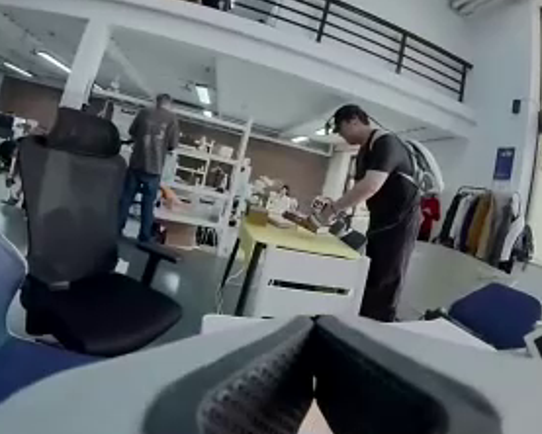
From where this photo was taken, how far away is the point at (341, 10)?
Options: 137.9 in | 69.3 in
137.9 in
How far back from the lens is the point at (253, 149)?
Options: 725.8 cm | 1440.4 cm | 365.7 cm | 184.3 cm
725.8 cm
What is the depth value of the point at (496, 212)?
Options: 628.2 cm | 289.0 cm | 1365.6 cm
289.0 cm
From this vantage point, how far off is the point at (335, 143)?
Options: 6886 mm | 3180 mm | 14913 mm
6886 mm
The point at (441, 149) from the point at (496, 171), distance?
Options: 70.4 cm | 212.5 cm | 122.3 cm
122.3 cm
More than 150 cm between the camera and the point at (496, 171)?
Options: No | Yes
Yes
